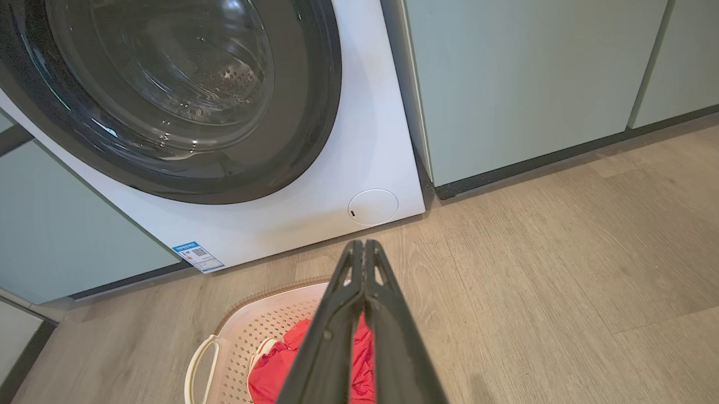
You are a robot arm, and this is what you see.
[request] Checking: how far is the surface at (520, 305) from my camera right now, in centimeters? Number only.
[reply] 49.0
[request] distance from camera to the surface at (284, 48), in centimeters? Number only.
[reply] 38.9
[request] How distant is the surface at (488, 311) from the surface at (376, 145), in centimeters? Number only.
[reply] 35.9
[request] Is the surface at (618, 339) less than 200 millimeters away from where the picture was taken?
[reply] no
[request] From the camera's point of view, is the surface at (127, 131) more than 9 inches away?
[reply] yes
